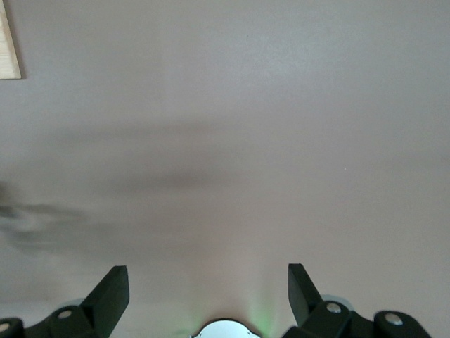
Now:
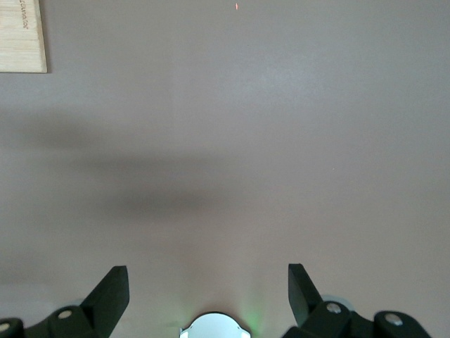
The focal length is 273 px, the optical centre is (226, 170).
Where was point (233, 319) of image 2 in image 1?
[242, 324]
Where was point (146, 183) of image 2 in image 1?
[143, 193]
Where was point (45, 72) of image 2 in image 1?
[19, 77]
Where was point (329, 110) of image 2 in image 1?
[340, 106]
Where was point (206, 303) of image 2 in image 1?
[214, 309]
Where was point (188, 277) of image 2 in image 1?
[194, 285]
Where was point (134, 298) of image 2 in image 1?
[140, 308]
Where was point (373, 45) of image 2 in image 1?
[390, 29]
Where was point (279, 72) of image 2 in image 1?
[284, 66]
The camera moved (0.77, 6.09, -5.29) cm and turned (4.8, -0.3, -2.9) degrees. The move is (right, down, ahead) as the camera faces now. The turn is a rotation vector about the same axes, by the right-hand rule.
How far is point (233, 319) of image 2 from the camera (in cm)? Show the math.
Match in image 1: (242, 324)
Lens distortion: small
With the camera's turn undone = (242, 324) rotated by (-4.8, 0.3, 2.9) degrees = (235, 356)
Parallax in y = 356 − 319 = 37 px
Pixels from centre = 356 − 170 = 186 px
Depth = (focal length × move down − pixels from centre × move ahead) ÷ parallax = (273 × 6.09 − 186 × (-5.29)) ÷ 37 = (1662.57 − (-983.94)) ÷ 37 = 2646.51 ÷ 37 = 71.5 cm
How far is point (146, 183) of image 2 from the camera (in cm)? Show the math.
Match in image 1: (143, 193)
Lens distortion: small
With the camera's turn undone = (143, 193) rotated by (-4.8, 0.3, 2.9) degrees = (142, 212)
Parallax in y = 212 − 183 = 29 px
Pixels from centre = 212 − 170 = 42 px
Depth = (focal length × move down − pixels from centre × move ahead) ÷ parallax = (273 × 6.09 − 42 × (-5.29)) ÷ 29 = (1662.57 − (-222.18)) ÷ 29 = 1884.75 ÷ 29 = 65.0 cm
